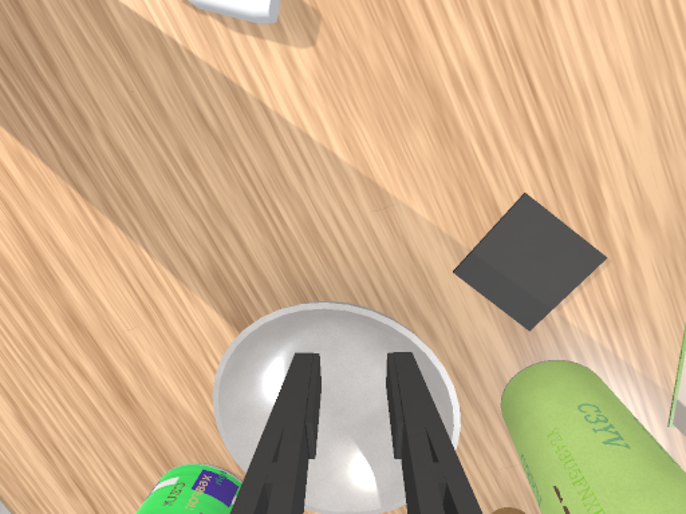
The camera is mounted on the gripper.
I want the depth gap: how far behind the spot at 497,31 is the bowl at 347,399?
5.5 cm
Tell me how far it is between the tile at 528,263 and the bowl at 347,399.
12.1 cm
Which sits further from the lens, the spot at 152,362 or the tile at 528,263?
The spot at 152,362
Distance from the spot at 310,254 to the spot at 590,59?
15.1 cm
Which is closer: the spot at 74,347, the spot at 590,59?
The spot at 590,59
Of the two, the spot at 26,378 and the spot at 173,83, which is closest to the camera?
The spot at 173,83
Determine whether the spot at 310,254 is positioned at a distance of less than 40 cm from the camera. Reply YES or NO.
YES
